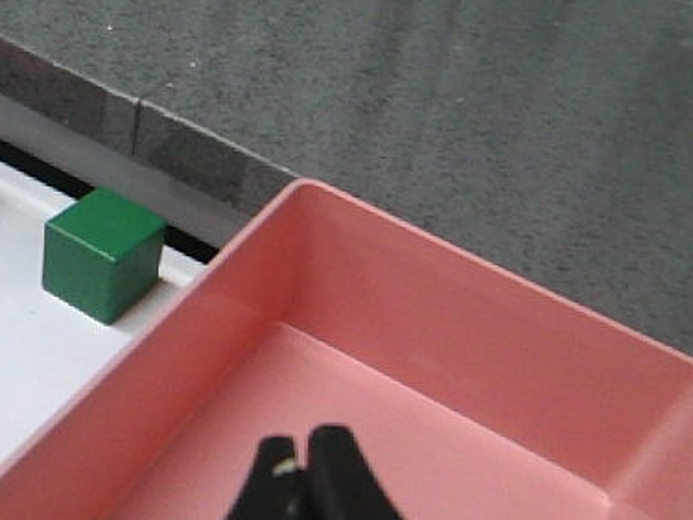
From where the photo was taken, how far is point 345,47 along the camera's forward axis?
25.47 inches

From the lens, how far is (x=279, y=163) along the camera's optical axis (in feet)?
1.667

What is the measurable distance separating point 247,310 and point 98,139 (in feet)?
0.501

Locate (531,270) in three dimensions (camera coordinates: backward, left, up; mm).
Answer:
(-495, -99, -5)

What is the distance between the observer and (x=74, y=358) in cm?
48.7

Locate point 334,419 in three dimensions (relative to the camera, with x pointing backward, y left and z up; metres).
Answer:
(-0.497, 0.007, -0.087)

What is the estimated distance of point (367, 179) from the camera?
0.521m

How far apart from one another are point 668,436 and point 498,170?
7.40 inches

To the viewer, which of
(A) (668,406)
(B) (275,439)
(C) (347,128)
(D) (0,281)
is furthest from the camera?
(C) (347,128)

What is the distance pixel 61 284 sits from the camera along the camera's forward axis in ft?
1.675

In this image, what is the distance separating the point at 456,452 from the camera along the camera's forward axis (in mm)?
503

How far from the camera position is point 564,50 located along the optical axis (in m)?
0.745

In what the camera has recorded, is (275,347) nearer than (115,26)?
Yes

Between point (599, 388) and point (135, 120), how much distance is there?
298 mm

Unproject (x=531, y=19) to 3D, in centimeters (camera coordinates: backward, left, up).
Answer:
(-77.8, -15.6, 20.3)

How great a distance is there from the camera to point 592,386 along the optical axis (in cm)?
48.1

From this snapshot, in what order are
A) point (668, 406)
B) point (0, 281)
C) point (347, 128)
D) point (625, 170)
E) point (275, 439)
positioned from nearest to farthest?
point (275, 439) < point (668, 406) < point (0, 281) < point (347, 128) < point (625, 170)

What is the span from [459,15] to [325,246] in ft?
1.065

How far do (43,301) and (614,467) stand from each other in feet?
1.084

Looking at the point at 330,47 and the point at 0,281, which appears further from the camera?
the point at 330,47

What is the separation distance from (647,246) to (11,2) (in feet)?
1.373

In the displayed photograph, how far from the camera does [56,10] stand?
1.883 feet

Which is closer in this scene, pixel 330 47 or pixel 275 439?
pixel 275 439
